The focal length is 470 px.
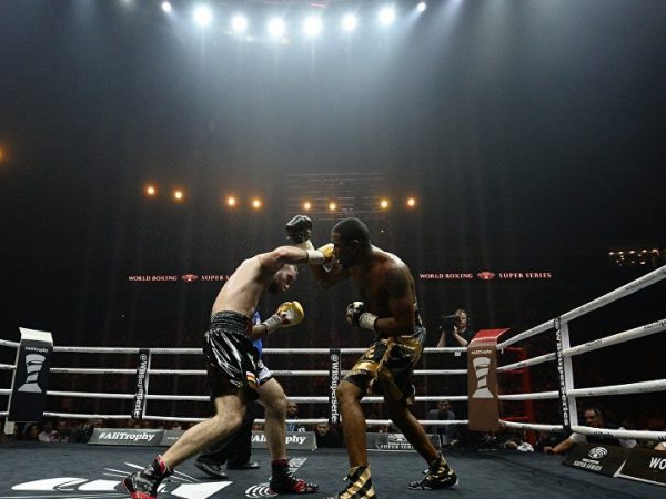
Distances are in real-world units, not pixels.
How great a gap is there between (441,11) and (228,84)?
5.28 metres

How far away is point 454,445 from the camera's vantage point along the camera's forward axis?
4919mm

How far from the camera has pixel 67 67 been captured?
1030 cm

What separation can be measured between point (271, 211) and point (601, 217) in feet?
33.3

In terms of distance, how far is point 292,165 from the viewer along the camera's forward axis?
47.3ft

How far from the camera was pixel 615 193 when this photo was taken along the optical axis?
14025mm

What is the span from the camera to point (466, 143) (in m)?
13.0

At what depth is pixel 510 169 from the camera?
1369 cm

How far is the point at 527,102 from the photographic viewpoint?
36.9 ft

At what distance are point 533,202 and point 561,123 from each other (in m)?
3.48

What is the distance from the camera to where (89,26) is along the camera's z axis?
9.81 metres

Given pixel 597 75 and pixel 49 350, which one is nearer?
pixel 49 350

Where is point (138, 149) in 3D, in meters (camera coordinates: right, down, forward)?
(-5.46, -2.81, 13.07)

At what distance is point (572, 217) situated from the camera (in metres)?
15.0

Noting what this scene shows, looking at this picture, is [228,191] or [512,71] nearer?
[512,71]

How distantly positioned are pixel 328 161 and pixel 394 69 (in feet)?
11.9

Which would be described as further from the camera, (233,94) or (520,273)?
(520,273)

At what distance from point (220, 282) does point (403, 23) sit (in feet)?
28.6

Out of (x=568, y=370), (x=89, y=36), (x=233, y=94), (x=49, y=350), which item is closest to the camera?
(x=568, y=370)

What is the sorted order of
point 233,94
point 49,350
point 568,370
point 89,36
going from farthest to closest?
point 233,94, point 89,36, point 49,350, point 568,370

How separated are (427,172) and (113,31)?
9.09m

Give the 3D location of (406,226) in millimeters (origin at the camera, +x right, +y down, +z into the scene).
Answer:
(2362, -730, 15307)

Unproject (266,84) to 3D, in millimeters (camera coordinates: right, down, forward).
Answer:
(-1658, -4117, 11772)
